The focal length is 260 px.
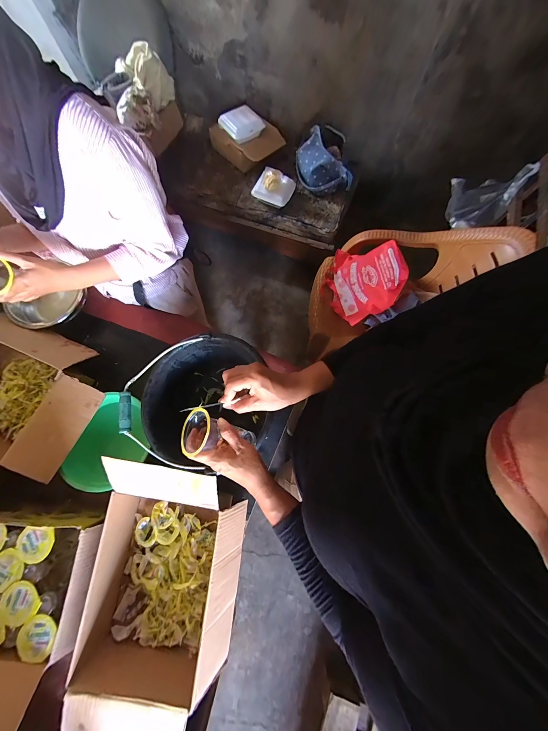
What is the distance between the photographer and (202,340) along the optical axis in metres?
0.55

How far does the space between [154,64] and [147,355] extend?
3.925 ft

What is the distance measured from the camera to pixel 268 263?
1500 mm

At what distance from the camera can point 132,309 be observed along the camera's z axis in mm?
787

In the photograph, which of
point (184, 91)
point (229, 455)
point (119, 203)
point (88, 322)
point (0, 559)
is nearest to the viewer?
point (229, 455)

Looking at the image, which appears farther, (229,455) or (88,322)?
(88,322)

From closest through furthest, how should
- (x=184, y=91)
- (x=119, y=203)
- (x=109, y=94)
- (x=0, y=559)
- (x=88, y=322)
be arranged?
(x=119, y=203)
(x=0, y=559)
(x=88, y=322)
(x=109, y=94)
(x=184, y=91)

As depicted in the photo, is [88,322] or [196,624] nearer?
[196,624]

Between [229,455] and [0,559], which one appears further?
[0,559]

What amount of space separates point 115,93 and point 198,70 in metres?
0.40

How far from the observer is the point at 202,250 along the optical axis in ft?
4.90

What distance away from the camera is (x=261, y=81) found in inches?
44.67

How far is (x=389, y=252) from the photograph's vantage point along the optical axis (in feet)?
3.35

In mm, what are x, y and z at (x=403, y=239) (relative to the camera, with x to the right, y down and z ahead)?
(576, -566, 1133)

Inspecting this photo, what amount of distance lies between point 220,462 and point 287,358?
3.962 ft

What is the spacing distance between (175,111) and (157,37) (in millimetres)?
300

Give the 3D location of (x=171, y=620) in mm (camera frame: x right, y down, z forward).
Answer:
(-233, 575, 586)

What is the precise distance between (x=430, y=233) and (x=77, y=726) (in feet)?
5.65

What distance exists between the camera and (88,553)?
568 mm

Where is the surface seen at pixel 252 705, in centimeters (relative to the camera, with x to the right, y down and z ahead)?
(-9.3, 143.0, 109.9)

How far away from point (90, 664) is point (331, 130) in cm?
198.7

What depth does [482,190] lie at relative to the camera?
41.45 inches

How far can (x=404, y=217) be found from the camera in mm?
1597
